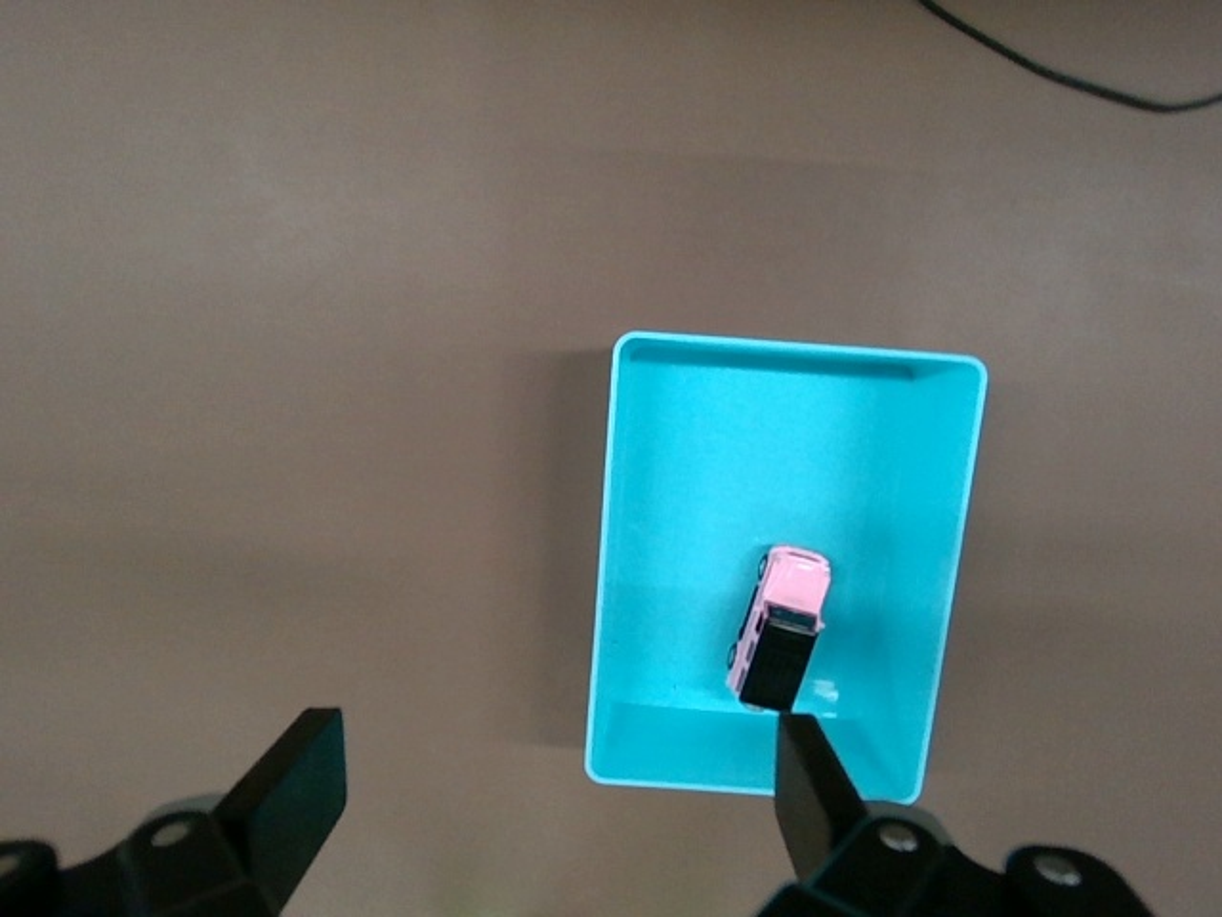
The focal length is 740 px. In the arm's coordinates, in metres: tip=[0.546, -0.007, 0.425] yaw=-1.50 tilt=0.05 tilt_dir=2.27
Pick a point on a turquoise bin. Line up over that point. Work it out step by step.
Turquoise bin: at (749, 447)
Going straight down, the gripper lands at: (617, 462)
Error right in the picture ≈ 0.104 m
Error up in the picture ≈ 0.009 m
Picture right, in the arm's axes = (cos(yaw), sin(yaw)) = (cos(-1.50), sin(-1.50)) = (0.071, -0.997)
Picture up, in the arm's axes = (-sin(yaw), cos(yaw)) = (0.997, 0.071)
Move = error right · picture right + error up · picture up = 0.104 · (0.071, -0.997) + 0.009 · (0.997, 0.071) = (0.016, -0.103) m
Target = tip + move = (0.546, -0.007) + (0.016, -0.103) = (0.562, -0.110) m
Distance to move = √(0.016² + (-0.103)²) = 0.104 m
Already lined up (within 0.02 m)? 0.104 ≥ 0.02, so no
